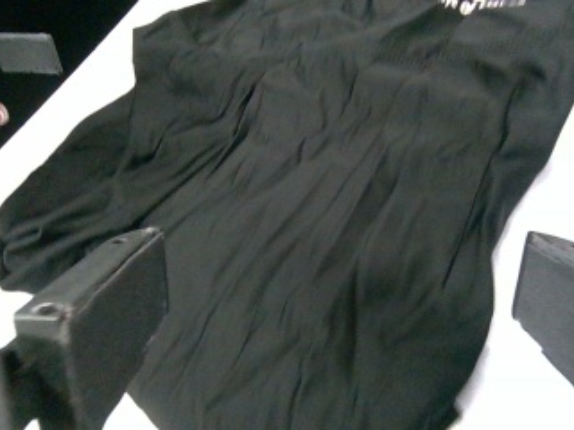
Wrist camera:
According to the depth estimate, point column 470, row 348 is 0.130 meters from the camera.
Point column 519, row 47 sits 0.178 meters from the camera.
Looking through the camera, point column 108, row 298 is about 0.069 meters away.
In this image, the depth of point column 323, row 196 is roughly 0.195 meters.
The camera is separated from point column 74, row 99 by 0.438 meters.
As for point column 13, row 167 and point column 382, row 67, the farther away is point column 13, row 167.
